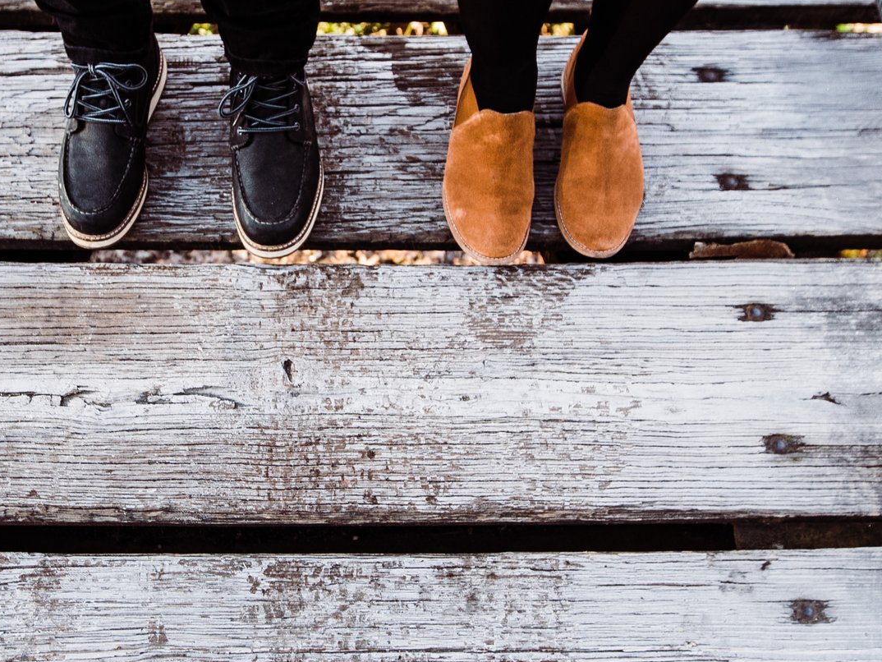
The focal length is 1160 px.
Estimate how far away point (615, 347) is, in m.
1.175
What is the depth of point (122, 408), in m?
1.149
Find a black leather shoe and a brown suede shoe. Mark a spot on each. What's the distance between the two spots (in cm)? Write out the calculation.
Black leather shoe: at (108, 149), depth ~ 119.5 cm
Brown suede shoe: at (597, 173), depth ~ 120.1 cm
Difference in the image plane ~ 50.6 cm
Depth difference = 120.1 - 119.5 = 0.6 cm
Distance = sqrt(difference in the image plane**2 + depth difference**2) = sqrt(50.6**2 + 0.6**2) = 50.6 cm
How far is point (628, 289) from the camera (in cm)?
120.2
